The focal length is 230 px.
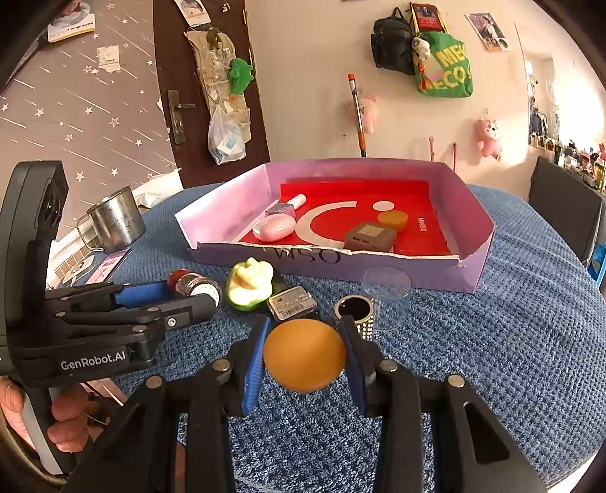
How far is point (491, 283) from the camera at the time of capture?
17.3 centimetres

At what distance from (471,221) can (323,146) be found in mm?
1356

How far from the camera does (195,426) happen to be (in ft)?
0.15

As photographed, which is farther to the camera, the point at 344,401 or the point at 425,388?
the point at 344,401

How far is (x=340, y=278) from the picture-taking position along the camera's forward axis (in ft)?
0.69

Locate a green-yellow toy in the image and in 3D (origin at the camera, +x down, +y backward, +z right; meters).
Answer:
[250,284], at (0.017, -0.175, -0.041)

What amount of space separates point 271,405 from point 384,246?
17.6cm

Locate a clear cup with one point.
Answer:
(386, 292)

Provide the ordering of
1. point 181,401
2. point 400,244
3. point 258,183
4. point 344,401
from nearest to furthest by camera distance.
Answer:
1. point 181,401
2. point 344,401
3. point 400,244
4. point 258,183

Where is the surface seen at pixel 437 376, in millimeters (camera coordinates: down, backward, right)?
(74, -121, 88)

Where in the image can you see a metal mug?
[114,220]

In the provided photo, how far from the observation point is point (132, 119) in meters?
0.52

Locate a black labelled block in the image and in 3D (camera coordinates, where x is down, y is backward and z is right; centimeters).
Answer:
[292,303], at (3.1, -17.3, -0.9)

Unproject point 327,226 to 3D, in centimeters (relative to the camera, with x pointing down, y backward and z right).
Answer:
(-4.9, -30.4, 3.1)

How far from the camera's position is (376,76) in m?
0.94

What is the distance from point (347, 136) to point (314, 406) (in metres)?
1.44

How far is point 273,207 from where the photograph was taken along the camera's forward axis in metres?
0.33

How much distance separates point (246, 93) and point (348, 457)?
158.5 cm

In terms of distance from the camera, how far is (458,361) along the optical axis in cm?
12.5

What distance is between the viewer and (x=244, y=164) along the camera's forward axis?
49.83 inches

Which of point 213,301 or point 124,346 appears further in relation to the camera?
point 213,301

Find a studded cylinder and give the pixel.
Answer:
[356,309]
